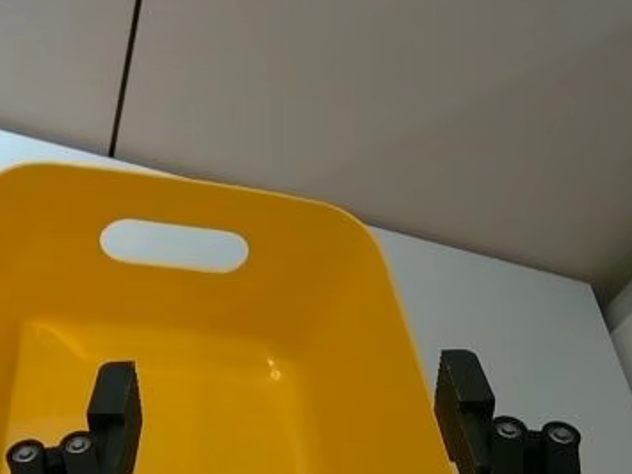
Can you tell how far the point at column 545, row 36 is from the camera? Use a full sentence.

The distance from the camera to the point at column 545, row 36 comes out to 17.6in.

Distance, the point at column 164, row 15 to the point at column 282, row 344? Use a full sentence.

Measured in 3D, the distance from the point at column 164, row 15 to the point at column 282, row 344 is 8.5in.

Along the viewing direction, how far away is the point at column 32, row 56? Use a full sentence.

The range from the camera to the point at column 32, row 56 is 18.1in.

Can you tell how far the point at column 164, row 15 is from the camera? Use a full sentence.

The estimated depth of the point at column 164, row 15 from the camera is 17.4in.

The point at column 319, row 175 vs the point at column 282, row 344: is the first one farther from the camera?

Yep

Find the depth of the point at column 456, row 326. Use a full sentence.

The picture puts the point at column 456, row 326 at a depth of 21.1in.

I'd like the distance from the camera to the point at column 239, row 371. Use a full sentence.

The range from the camera to the point at column 239, row 371 is 16.6in.

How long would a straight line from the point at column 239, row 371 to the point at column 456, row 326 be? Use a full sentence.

Going straight from the point at column 239, row 371 to the point at column 456, row 326 covers 7.5in.

